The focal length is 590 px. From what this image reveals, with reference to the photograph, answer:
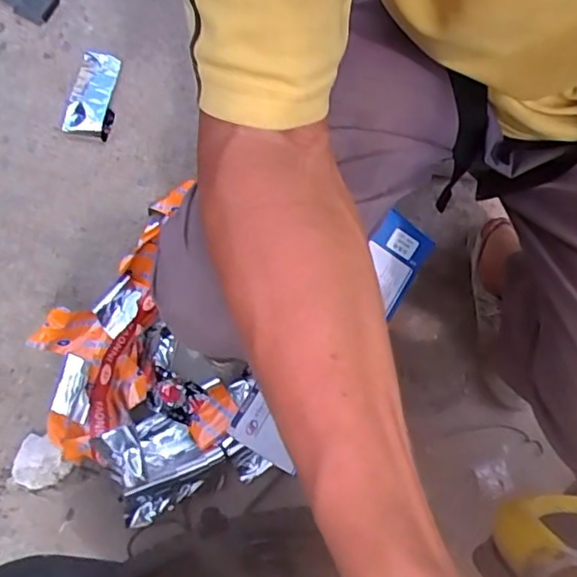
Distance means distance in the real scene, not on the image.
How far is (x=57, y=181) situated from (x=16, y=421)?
34.8 centimetres

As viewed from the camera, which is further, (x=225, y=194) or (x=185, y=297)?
(x=185, y=297)

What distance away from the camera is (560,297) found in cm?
50.7

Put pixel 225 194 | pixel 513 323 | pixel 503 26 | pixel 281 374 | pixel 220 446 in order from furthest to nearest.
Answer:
pixel 220 446, pixel 513 323, pixel 503 26, pixel 225 194, pixel 281 374

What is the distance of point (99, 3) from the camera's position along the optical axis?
36.20 inches

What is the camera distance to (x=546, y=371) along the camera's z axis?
0.52 m

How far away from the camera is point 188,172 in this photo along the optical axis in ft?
2.88

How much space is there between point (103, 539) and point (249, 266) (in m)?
0.66

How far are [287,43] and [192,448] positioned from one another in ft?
2.12

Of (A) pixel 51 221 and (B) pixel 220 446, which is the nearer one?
(B) pixel 220 446

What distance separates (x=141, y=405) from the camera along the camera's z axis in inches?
31.19

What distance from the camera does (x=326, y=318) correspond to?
0.27 meters

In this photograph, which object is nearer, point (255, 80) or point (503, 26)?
point (255, 80)

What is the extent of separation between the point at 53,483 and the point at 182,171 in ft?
1.52

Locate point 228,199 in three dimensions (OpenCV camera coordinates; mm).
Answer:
(-30, -44, 291)

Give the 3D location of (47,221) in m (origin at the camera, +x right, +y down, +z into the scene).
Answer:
(-0.354, -0.099, 0.870)

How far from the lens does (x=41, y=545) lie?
77.8cm

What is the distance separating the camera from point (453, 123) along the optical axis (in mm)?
511

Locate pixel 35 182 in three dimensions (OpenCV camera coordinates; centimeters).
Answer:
(-37.7, -15.9, 88.2)

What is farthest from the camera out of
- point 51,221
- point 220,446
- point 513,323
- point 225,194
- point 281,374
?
point 51,221

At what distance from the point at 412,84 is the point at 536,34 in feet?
0.40

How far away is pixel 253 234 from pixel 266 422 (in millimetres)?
512

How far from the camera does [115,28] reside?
0.92 meters
